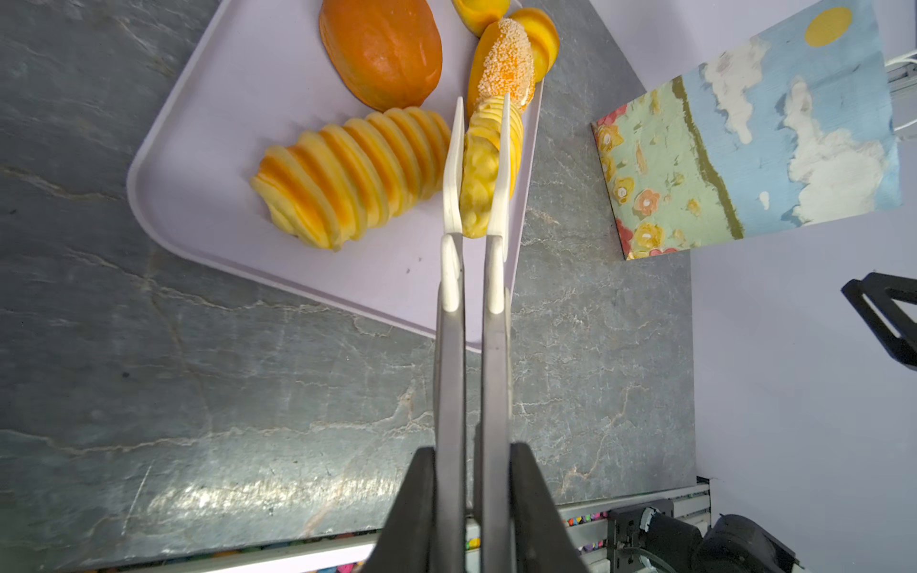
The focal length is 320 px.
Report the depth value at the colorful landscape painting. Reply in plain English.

I'd say 13.2 inches.

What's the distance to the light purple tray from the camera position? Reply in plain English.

Somewhere near 8.1 inches.

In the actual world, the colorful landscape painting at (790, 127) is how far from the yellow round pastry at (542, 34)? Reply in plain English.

About 10.8 inches.

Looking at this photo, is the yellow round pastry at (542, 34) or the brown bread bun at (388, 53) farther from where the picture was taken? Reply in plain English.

the yellow round pastry

